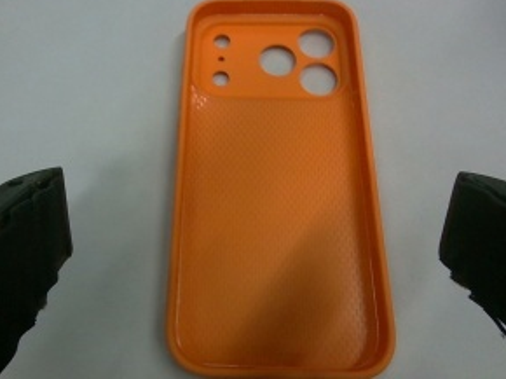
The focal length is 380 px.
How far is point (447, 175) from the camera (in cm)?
15.2
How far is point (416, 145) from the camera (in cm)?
15.7
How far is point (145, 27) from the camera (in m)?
0.184
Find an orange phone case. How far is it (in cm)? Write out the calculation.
Location: (280, 299)
Endpoints: (177, 187), (376, 187)
Size in pixels = 376 − 177 = 199 px
Physical size ≈ 7.6 cm
Depth = focal length × physical size ÷ size in pixels = 380 × 7.6 ÷ 199 = 14.5 cm
